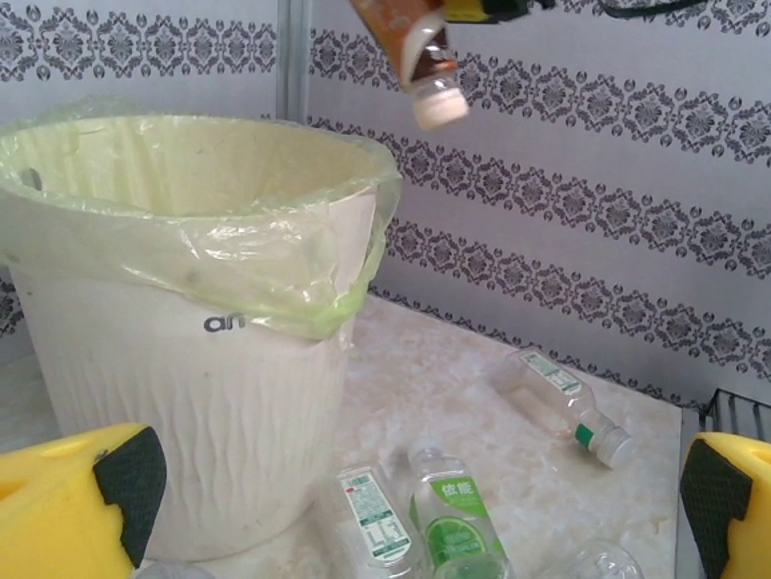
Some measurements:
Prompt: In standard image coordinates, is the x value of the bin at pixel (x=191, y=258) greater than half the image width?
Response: No

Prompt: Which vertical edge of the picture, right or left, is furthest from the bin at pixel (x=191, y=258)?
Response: Right

